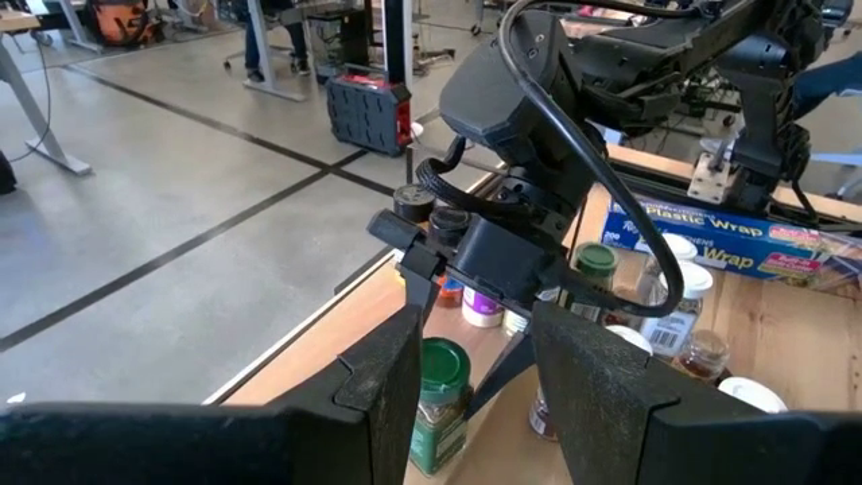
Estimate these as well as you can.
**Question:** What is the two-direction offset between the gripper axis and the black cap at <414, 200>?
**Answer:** You'd move 3.1 centimeters left and 5.0 centimeters down.

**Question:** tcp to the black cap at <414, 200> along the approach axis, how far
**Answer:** Approximately 32.8 centimeters.

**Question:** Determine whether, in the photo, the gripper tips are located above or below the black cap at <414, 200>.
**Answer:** The gripper tips appear below the black cap at <414, 200> in the photo.

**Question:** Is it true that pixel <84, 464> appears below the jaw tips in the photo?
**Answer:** Yes.

